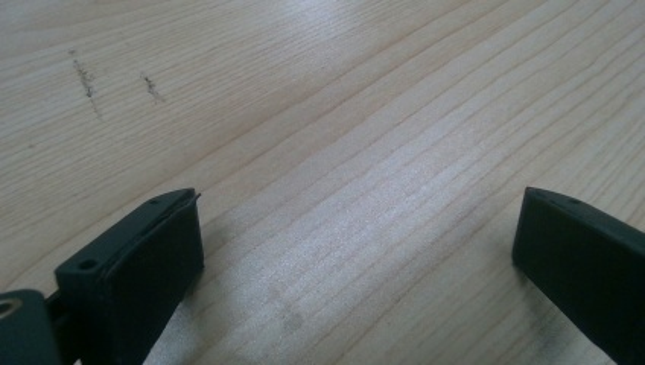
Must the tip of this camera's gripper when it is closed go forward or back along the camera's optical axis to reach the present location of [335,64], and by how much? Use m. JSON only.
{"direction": "forward", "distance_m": 0.020}

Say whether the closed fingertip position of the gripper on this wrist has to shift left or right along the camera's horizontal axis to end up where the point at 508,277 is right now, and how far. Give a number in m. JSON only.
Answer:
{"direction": "right", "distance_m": 0.046}

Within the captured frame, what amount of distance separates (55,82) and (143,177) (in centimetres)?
6.2

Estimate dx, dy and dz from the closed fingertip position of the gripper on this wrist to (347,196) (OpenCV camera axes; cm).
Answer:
(-0.1, -0.3, -0.5)

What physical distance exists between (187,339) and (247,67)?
100 mm

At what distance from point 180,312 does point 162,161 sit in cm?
5.2

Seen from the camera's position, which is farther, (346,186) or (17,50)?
(17,50)

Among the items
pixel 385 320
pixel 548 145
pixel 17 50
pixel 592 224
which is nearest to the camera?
pixel 592 224

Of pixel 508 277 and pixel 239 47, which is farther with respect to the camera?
pixel 239 47

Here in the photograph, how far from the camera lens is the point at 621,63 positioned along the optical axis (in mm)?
132

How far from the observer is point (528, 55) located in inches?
5.29

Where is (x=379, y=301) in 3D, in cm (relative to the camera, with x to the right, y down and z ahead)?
(1.6, 3.4, 9.5)

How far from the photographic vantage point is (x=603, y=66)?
0.13 m

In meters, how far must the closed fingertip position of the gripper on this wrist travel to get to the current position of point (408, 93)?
0.05

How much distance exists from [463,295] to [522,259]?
1.9 centimetres

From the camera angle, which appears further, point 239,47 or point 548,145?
point 239,47

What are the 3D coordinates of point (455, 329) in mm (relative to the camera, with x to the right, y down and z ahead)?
(37, 41, 92)

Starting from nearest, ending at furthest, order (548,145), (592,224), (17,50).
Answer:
(592,224) < (548,145) < (17,50)

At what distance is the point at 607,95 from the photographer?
12.5cm

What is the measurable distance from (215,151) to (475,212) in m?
0.09

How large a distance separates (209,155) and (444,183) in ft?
0.27

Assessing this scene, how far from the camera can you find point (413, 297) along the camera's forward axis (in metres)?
0.10

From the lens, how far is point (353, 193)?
0.11 metres

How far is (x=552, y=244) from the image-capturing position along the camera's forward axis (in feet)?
0.25

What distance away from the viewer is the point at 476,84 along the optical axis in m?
0.13

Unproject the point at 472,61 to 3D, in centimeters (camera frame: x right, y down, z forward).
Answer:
(6.1, -4.9, 13.3)

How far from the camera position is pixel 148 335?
6.6cm
